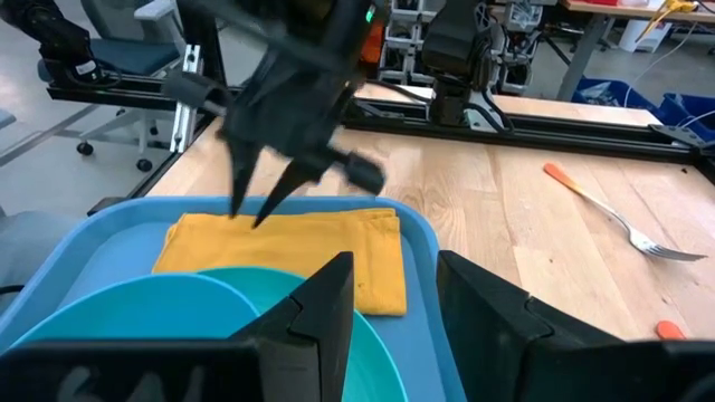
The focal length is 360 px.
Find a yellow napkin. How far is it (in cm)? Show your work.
Location: (296, 241)
Opposite edges: (156, 261), (401, 261)
Apparent span = 401 - 156 = 245 px
Real span: about 22.8 cm
Depth = focal length * real span / apparent span = 360 * 22.8 / 245 = 33.5 cm
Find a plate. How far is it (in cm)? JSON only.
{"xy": [373, 383], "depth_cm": 24.9}
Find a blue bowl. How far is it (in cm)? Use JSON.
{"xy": [158, 306], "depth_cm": 23.6}
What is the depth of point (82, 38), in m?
0.568
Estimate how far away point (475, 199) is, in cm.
44.0
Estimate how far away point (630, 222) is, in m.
0.419
